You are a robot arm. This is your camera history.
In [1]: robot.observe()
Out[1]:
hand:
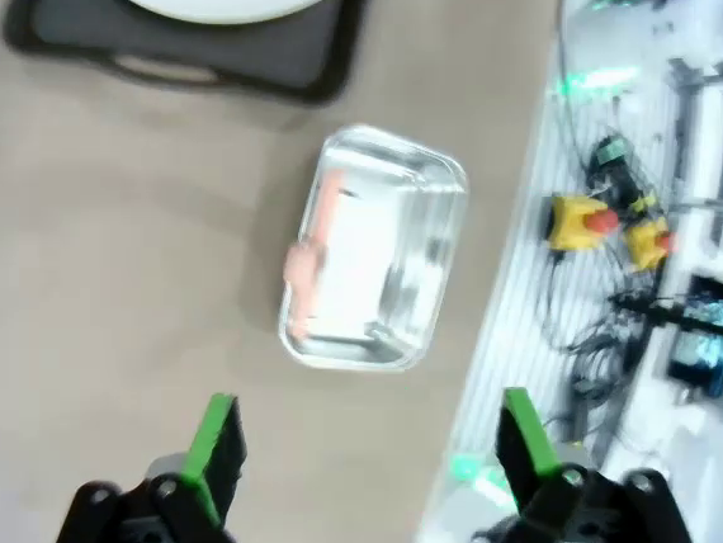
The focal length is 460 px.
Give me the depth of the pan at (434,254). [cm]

39.3

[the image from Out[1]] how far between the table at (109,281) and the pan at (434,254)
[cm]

27.1

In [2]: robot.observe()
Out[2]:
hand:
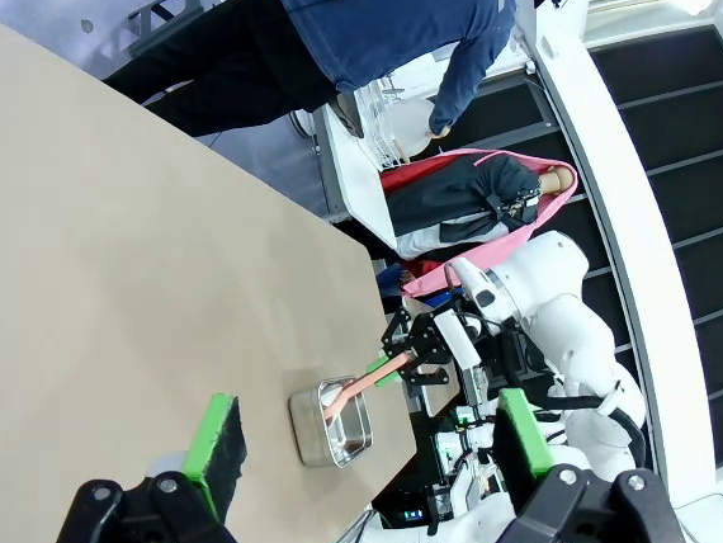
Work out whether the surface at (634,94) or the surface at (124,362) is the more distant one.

surface at (634,94)

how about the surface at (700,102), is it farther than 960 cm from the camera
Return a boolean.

false

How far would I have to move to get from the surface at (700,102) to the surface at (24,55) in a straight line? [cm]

594.5

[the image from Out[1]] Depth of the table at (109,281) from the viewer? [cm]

33.0

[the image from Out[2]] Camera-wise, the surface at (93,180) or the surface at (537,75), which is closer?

surface at (93,180)

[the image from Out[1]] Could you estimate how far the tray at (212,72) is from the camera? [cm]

32.9

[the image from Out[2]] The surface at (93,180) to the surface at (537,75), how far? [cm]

539.1

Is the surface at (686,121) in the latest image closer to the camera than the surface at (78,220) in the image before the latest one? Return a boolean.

false

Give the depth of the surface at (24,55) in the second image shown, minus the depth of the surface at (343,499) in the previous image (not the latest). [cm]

-14.3

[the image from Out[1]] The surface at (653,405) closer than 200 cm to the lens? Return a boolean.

true

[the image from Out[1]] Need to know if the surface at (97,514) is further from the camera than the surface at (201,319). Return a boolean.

false

